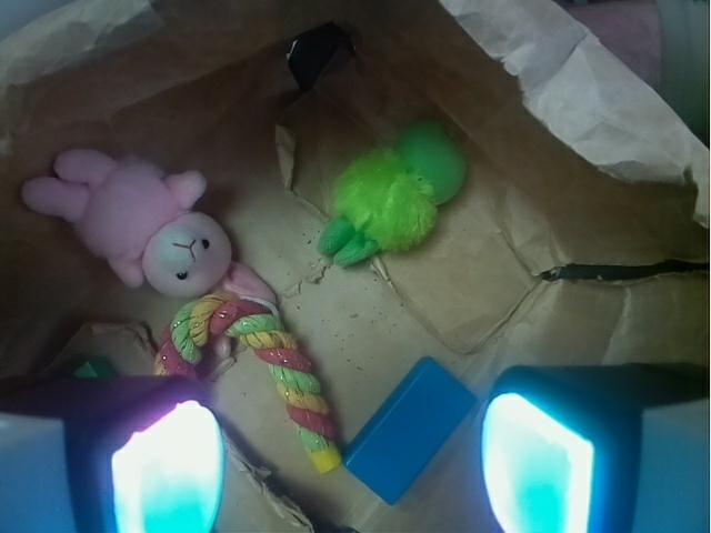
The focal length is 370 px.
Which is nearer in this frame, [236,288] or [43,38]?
[43,38]

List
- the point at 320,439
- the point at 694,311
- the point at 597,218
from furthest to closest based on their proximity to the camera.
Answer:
the point at 320,439 > the point at 597,218 > the point at 694,311

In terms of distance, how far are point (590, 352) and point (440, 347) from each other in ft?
0.215

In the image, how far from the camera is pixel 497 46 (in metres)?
0.079

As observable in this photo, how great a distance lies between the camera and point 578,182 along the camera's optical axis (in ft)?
0.443

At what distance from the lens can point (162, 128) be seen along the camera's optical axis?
163mm

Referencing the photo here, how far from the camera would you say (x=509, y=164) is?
6.56 inches

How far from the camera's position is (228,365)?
0.180m

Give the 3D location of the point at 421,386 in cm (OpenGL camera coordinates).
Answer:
(3.9, -5.4, -17.1)

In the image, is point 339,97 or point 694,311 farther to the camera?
point 339,97

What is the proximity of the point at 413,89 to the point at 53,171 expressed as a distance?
0.158 m

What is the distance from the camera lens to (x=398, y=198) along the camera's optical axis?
0.158 m

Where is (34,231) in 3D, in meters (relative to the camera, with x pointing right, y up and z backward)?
(-0.125, 0.017, -0.142)

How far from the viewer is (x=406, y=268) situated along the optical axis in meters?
0.187

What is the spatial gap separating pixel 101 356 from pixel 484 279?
0.640 ft

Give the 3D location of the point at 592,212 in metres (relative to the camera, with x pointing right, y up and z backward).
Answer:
(0.098, 0.023, -0.135)

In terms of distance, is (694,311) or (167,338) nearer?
(694,311)

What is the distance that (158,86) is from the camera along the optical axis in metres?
0.122

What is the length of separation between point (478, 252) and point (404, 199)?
58mm

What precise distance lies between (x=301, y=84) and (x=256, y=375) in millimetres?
152

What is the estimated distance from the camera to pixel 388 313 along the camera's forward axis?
0.187 meters

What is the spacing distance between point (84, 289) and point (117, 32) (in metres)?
0.134

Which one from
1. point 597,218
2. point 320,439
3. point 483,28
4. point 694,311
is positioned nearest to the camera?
point 483,28
